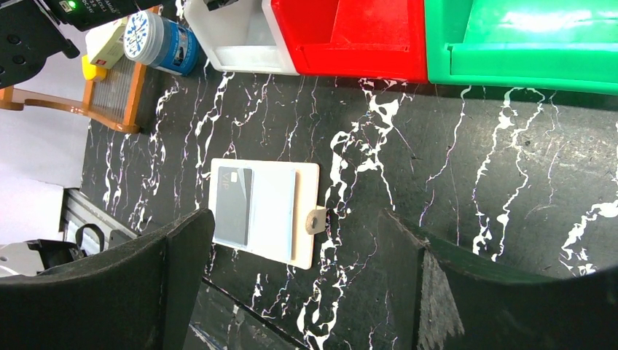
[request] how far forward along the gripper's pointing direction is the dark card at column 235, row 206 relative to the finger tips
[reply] ~5.0 inches.
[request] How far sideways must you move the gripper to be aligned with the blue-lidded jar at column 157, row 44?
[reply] Left: 6.9 inches.
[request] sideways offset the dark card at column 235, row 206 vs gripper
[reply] Left: 3.0 inches.
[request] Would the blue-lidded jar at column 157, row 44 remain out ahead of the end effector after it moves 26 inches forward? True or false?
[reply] False.
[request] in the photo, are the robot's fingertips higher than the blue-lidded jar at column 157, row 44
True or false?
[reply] False.
